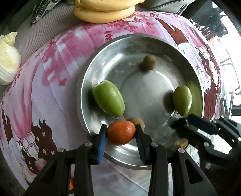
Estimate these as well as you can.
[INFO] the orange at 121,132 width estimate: 1.4 in.
